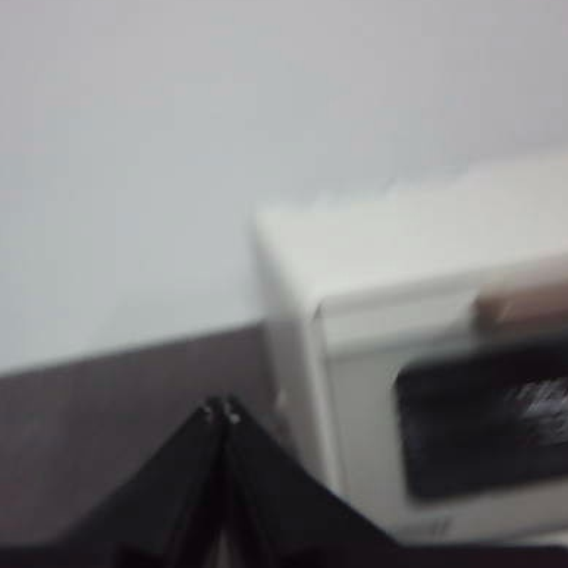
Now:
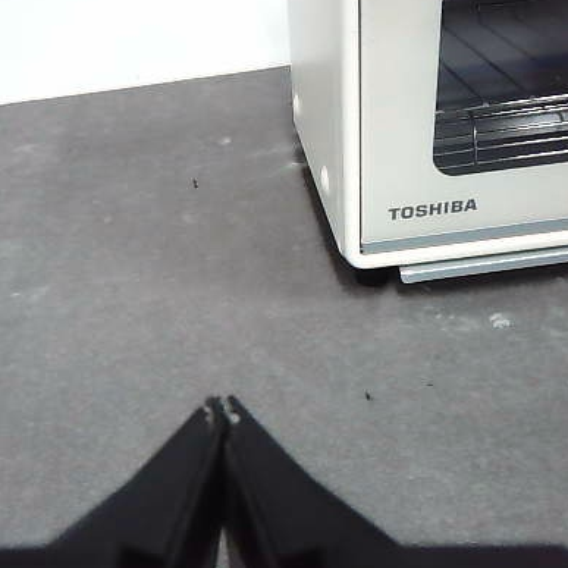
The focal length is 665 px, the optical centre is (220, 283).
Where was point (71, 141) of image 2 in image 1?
[75, 416]
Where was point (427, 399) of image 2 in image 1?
out of view
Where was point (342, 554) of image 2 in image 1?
on the gripper
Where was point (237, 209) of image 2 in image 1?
hidden
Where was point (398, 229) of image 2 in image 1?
hidden
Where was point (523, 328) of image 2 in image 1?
out of view
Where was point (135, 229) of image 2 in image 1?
hidden
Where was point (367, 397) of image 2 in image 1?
out of view
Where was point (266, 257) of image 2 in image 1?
hidden
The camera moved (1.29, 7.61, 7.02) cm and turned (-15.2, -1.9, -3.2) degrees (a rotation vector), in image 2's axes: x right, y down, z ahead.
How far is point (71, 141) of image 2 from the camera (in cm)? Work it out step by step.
Same point in image 1: (75, 416)
Lens distortion: small
Corrected for the turn = (75, 416) rotated by (15.2, 1.9, 3.2) degrees = (98, 230)
Disparity in y = 230 − 141 = 89 px
Pixels from centre = 230 − 283 = -53 px
Depth = (focal length × move down − pixels from centre × move ahead) ÷ disparity = (665 × 7.61 − (-53) × 7.02) ÷ 89 = (5060.65 − (-372.06)) ÷ 89 = 5432.71 ÷ 89 = 61.0 cm
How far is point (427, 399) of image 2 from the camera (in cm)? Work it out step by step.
Same point in image 1: out of view, so can't triangulate
Estimated depth ≈ 28.8 cm
